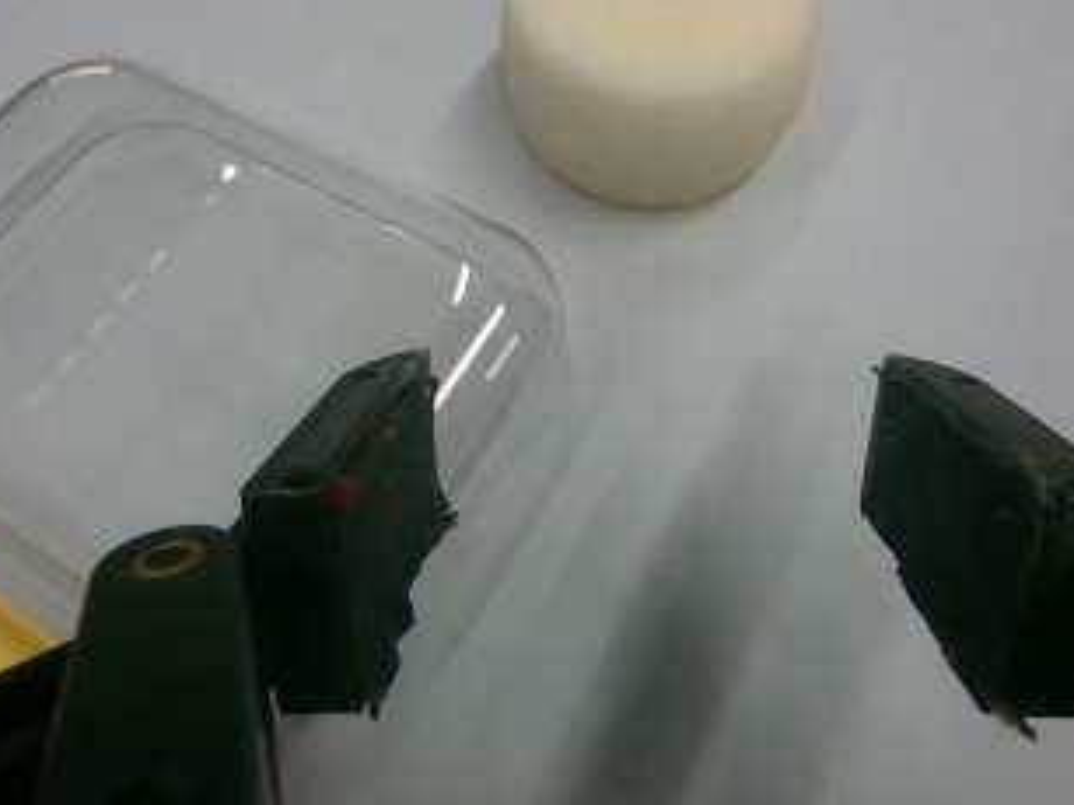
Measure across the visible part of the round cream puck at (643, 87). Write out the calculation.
Real size ≈ 6.0 cm
Endpoints: (505, 87), (806, 87)
Size in the image = 806 − 505 = 301 px
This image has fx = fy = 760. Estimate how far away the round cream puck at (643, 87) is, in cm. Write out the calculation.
Depth = focal length × real size / size in the image = 760 × 6.0 / 301 = 15.1 cm
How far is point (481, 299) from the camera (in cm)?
16.3
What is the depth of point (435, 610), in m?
0.139
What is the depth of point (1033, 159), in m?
0.173
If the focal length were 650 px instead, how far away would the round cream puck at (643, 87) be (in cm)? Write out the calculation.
Depth = focal length × real size / size in the image = 650 × 6.0 / 301 = 13.0 cm
